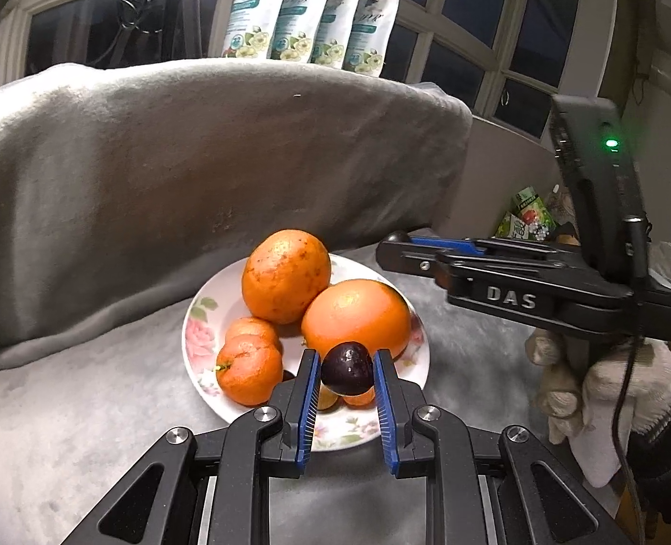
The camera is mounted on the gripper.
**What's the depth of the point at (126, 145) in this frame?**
13.6 centimetres

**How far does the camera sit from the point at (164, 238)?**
20.1 centimetres

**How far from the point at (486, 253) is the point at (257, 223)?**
18.9 centimetres

